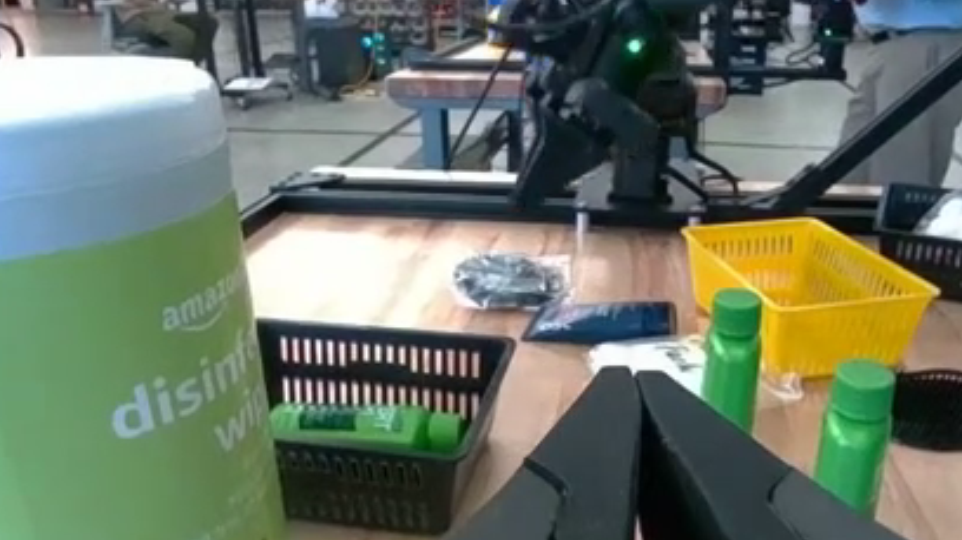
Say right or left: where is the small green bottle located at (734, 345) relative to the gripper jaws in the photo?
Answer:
right
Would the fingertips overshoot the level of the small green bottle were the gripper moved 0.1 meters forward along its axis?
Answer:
Nope.
